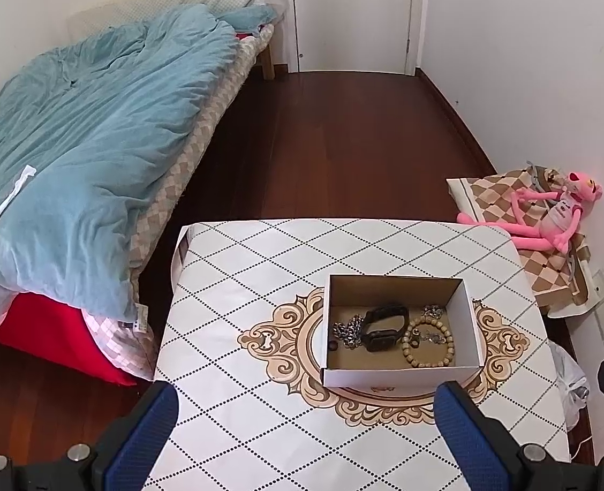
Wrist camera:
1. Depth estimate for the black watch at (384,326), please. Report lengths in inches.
About 16.4 in.
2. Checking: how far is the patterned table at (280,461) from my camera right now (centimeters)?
Somewhere near 31.1 cm.
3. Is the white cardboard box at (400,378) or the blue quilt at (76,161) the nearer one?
Should be the white cardboard box.
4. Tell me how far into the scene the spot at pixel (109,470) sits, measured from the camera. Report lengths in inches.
I'd estimate 2.2 in.
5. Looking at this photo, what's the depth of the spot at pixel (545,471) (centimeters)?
Roughly 5.0 cm.
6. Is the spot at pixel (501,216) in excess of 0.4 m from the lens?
Yes
